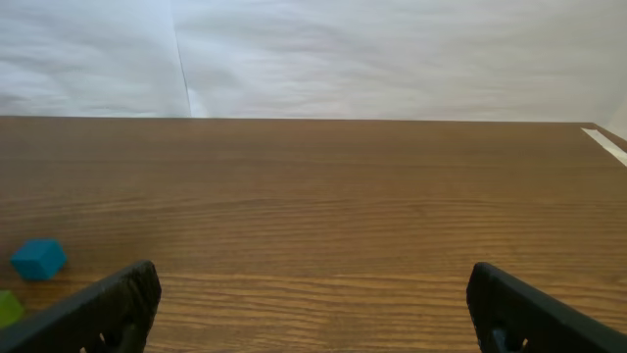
- Would you need to slide right to line up with the blue cube seen at (37, 260)? Answer yes or no.
- no
- How much further along its pointing direction must the tool tip go to reach the level of the blue cube seen at (37, 260)?
- about 145 mm
